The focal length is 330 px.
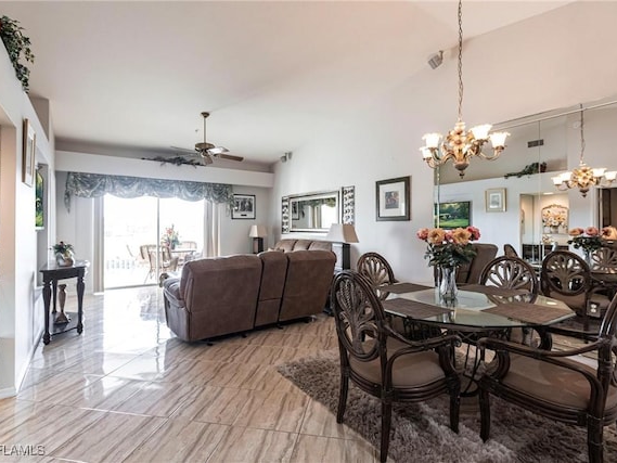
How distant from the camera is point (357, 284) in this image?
1.80 m

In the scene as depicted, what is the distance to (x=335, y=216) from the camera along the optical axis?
6036 mm

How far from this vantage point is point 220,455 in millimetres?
1847

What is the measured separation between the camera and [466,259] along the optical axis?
87.8 inches

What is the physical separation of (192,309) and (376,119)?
12.6 ft

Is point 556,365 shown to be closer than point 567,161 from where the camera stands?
Yes

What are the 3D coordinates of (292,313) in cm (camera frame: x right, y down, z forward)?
(-20, 102, 407)

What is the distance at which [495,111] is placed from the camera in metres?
3.74

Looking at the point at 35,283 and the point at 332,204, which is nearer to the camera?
the point at 35,283

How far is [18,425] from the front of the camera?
2123 mm

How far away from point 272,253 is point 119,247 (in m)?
4.60

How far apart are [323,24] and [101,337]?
4.14m

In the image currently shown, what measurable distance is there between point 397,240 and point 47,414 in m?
4.14

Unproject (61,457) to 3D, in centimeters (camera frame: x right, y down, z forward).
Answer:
(-135, 124, 184)

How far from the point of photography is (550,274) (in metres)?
3.29

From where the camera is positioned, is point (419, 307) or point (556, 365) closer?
point (556, 365)

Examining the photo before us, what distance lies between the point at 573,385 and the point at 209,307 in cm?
291

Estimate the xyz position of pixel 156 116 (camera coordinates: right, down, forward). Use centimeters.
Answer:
(-231, -175, 509)

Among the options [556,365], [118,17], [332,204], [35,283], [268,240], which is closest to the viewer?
[556,365]

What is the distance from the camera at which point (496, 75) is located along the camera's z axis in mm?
3695

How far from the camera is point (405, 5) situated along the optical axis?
3.21 m

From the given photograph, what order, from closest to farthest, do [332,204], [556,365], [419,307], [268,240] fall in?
1. [556,365]
2. [419,307]
3. [332,204]
4. [268,240]

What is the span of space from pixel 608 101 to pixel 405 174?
2.24 meters
